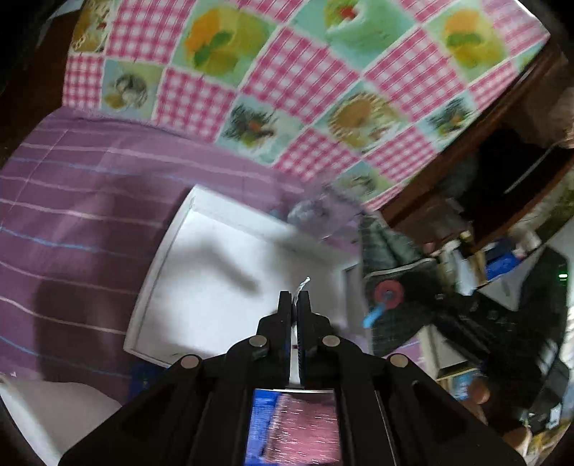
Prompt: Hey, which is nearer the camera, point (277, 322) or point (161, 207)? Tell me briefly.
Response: It looks like point (277, 322) is nearer.

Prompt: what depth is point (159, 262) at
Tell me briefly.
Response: Maybe 194mm.

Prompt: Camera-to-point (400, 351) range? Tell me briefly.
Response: About 324mm.

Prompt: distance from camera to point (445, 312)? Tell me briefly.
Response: It's roughly 127mm from the lens.

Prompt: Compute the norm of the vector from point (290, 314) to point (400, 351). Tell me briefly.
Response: roughly 339mm

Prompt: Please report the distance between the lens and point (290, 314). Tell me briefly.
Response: 102mm from the camera.

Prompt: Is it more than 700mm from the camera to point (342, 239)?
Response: No.

